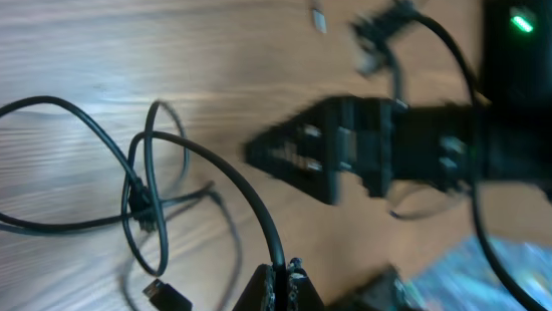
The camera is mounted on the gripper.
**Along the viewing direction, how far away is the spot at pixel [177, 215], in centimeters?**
39.5 cm.

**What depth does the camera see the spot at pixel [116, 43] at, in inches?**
14.0 in.

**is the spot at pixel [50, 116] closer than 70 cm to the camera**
Yes.

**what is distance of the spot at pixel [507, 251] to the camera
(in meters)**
0.836 m.

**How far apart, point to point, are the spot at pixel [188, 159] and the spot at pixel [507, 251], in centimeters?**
88.0 cm.

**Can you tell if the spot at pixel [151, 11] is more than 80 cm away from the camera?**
No.

